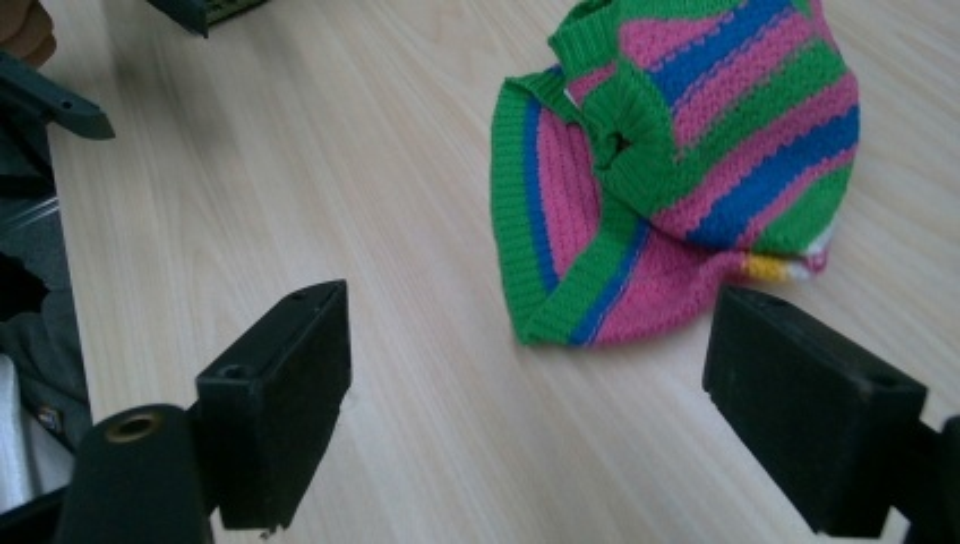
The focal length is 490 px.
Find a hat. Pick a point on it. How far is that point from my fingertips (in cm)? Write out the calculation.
Where the fingertips would meet: at (518, 300), depth ≈ 11.2 cm
Hat: at (675, 141), depth ≈ 17.0 cm
Ahead = object depth − fingertip depth = 17.0 − 11.2 = 5.8 cm
Right of the fingertips ≈ 5.9 cm
Down from the fingertips ≈ -5.2 cm
Distance = √(ahead² + right² + down²) = √(5.8² + 5.9² + (-5.2)²) = 9.8 cm
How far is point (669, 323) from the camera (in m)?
0.187
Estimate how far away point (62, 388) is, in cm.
33.7
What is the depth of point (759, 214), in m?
0.173
